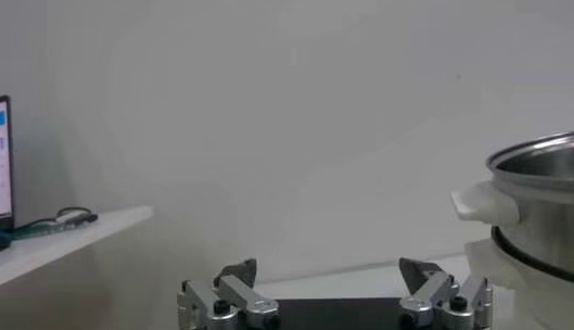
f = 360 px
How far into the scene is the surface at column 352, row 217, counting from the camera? about 677 millimetres
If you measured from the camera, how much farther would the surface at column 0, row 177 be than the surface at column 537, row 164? about 295 millimetres
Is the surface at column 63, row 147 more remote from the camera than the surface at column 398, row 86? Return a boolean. true
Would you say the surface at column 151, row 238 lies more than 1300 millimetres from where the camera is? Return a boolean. false
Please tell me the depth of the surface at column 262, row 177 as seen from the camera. about 700 millimetres
